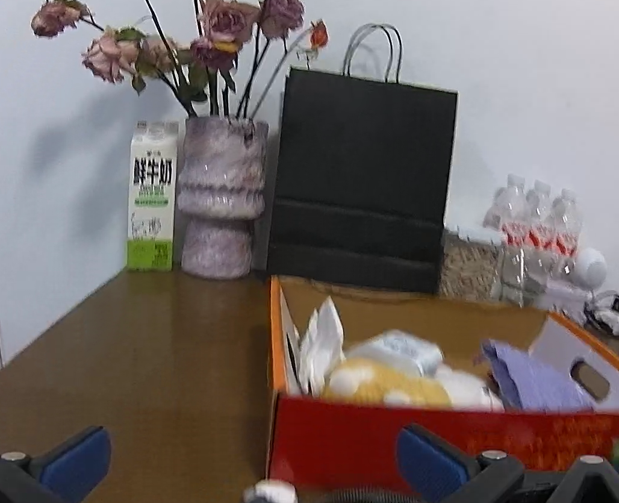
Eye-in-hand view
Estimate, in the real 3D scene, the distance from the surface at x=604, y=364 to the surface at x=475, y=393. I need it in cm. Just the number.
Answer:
18.0
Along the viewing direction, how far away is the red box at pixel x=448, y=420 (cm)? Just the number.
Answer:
23.5
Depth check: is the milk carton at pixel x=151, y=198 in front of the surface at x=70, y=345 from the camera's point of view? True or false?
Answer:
false
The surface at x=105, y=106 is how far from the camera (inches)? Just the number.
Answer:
28.2
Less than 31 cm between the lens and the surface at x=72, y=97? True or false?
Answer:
false
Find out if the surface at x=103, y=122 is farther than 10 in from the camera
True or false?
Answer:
true
